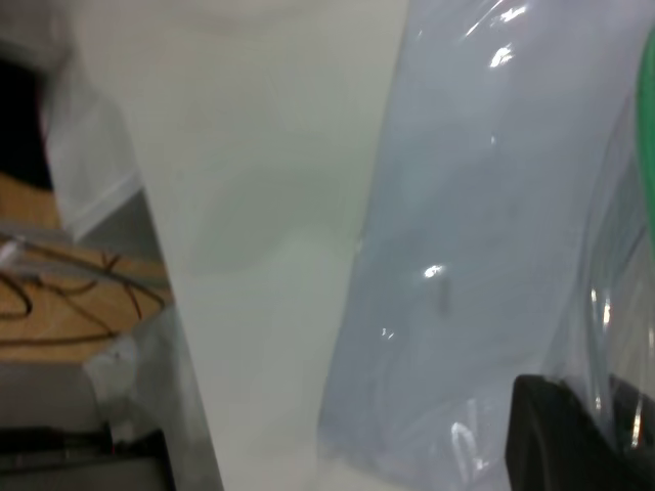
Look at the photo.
[request] Please tell me whether pixel (357, 264) or pixel (265, 149) is farther from the camera.
Options: pixel (265, 149) | pixel (357, 264)
[reply] pixel (265, 149)
[request] Is pixel (475, 51) farther from the camera than pixel (651, 476)?
Options: Yes | No
[reply] Yes
[request] what is distance between pixel (475, 51) and pixel (265, 149)
Options: 42 cm | 13 cm | 7 cm | 23 cm
[reply] 13 cm
[request] What's the range from the camera to pixel (372, 108)?
Options: 31 cm | 46 cm
[reply] 31 cm
[request] Let me know whether pixel (409, 24) is farther from the camera than 40 cm.
Options: No | Yes
[reply] No
[request] How far does the camera sit from pixel (41, 207)?
Options: 81 cm | 327 cm | 656 cm | 163 cm
[reply] 163 cm
[request] How far is pixel (41, 207) away from pixel (372, 108)?
Options: 76 cm | 107 cm | 152 cm | 53 cm
[reply] 152 cm
[request] Kindly provide the distance between pixel (409, 24) and pixel (357, 264).
Options: 23 cm | 12 cm | 6 cm | 3 cm
[reply] 12 cm
